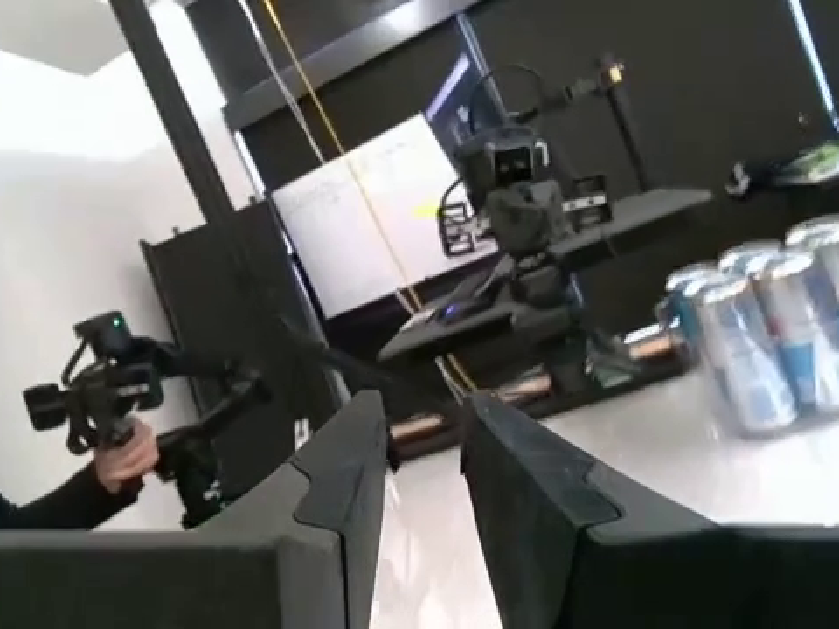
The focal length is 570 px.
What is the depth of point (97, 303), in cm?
330.7
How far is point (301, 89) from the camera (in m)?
3.356
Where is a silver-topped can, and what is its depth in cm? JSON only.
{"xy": [740, 357], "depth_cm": 49.2}
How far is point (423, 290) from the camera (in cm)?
340.2
